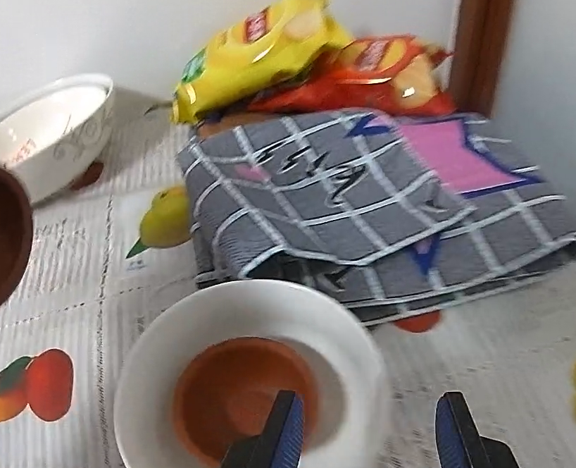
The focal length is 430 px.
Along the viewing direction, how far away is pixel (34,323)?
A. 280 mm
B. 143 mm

A.

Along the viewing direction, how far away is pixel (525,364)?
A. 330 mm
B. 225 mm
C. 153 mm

B.

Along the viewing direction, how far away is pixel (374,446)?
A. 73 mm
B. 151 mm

B.

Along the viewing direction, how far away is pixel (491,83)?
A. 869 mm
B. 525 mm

B.

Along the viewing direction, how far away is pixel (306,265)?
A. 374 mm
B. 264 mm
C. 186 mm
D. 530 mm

B.

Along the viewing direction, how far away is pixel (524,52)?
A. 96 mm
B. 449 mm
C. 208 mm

B.

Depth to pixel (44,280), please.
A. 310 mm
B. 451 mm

A.

